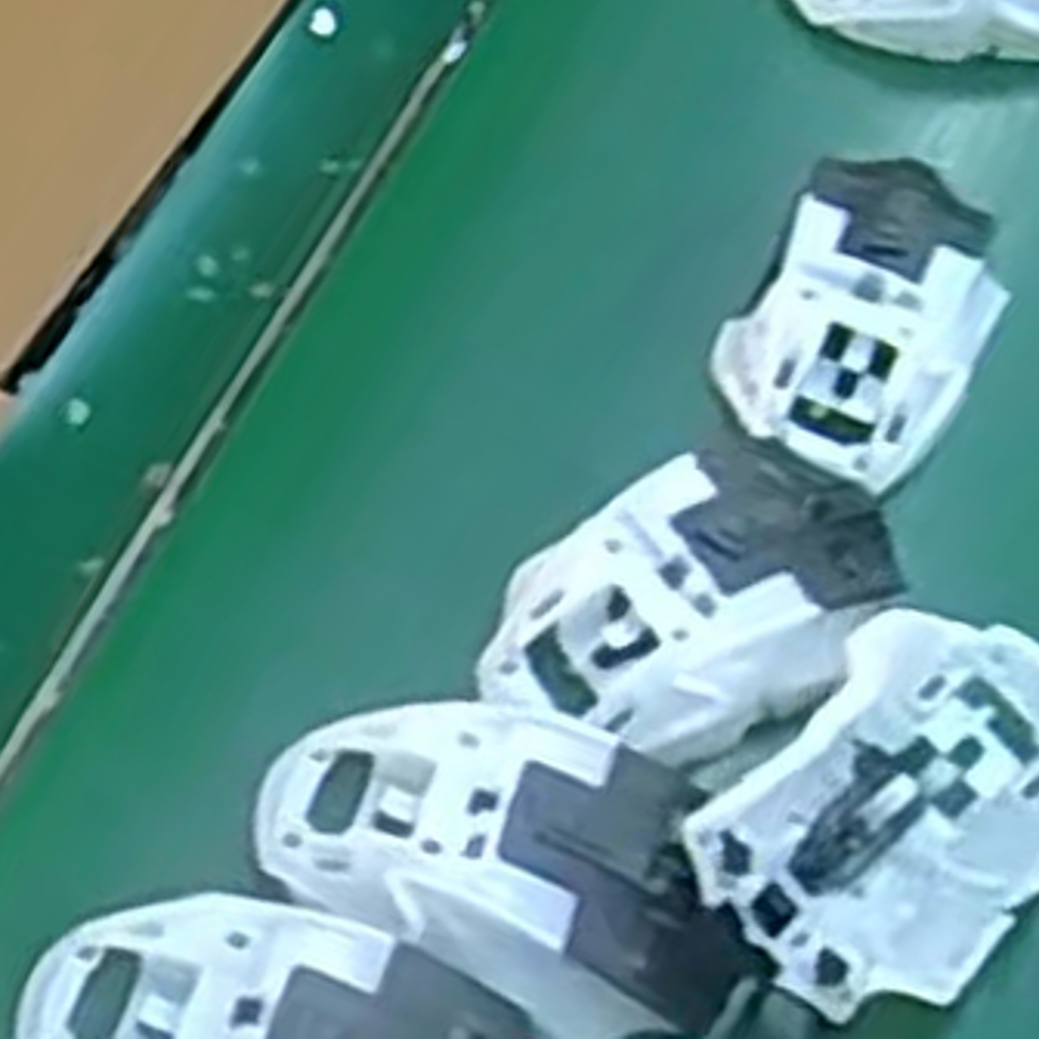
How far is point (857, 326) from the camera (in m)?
0.591
